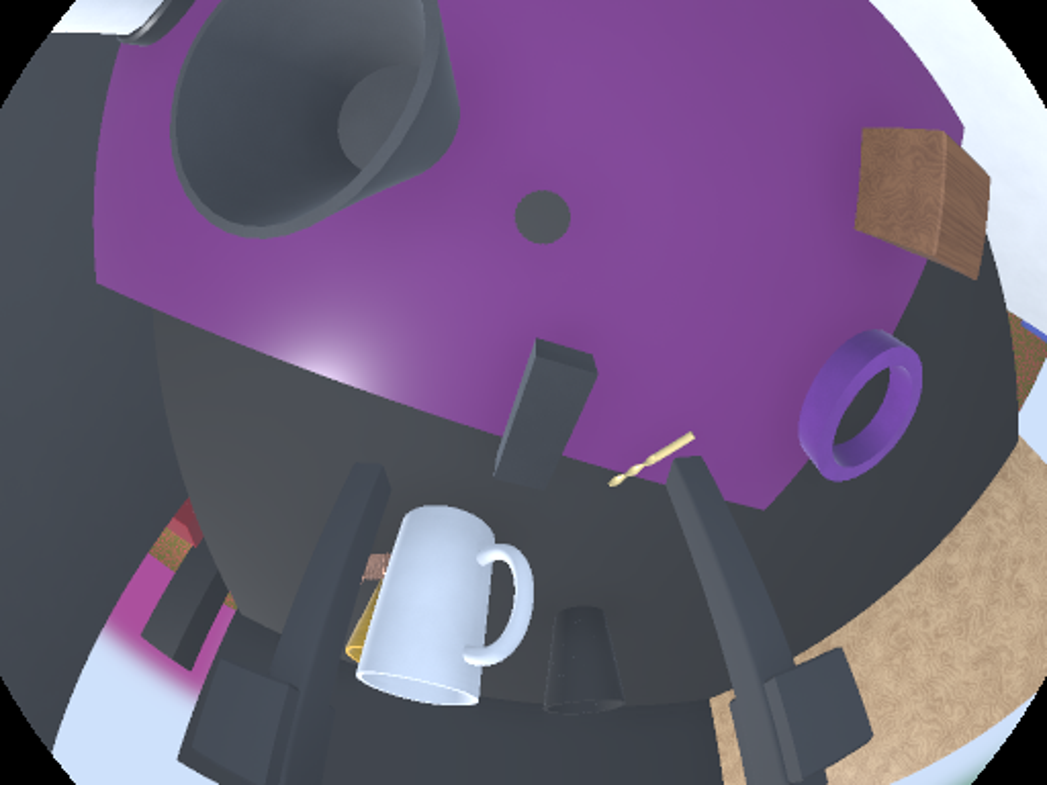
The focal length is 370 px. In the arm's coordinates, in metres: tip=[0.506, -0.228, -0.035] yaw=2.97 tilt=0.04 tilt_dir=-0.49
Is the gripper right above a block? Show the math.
Block: at (544, 413)
Where the gripper would land: (530, 414)
Gap right in the picture: about 0.007 m
Gap up in the picture: about 0.000 m
Picture right, in the arm's axes = (cos(yaw), sin(yaw)) = (cos(2.97), sin(2.97)) = (-0.985, 0.171)
Picture up, in the arm's axes = (-sin(yaw), cos(yaw)) = (-0.171, -0.985)
Move = gap right * picture right + gap up * picture up = 0.007 * (-0.985, 0.171) + 0.000 * (-0.171, -0.985) = (-0.007, 0.001) m
Target = tip + move = (0.506, -0.228) + (-0.007, 0.001) = (0.499, -0.227) m
Length of the move = sqrt((-0.007)^2 + 0.001^2) = 0.007 m
Lined up (within 0.02 m)? 0.007 < 0.02, so yes
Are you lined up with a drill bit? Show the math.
Drill bit: at (655, 458)
Where the gripper would land: (530, 414)
Gap right in the picture: about 0.069 m
Gap up in the picture: about -0.041 m
Picture right, in the arm's axes = (cos(yaw), sin(yaw)) = (cos(2.97), sin(2.97)) = (-0.985, 0.171)
Picture up, in the arm's axes = (-sin(yaw), cos(yaw)) = (-0.171, -0.985)
Move = gap right * picture right + gap up * picture up = 0.069 * (-0.985, 0.171) + (-0.041) * (-0.171, -0.985) = (-0.061, 0.052) m
Target = tip + move = (0.506, -0.228) + (-0.061, 0.052) = (0.445, -0.176) m
Length of the move = sqrt((-0.061)^2 + 0.052^2) = 0.080 m
Lined up (within 0.02 m)? 0.080 >= 0.02, so no
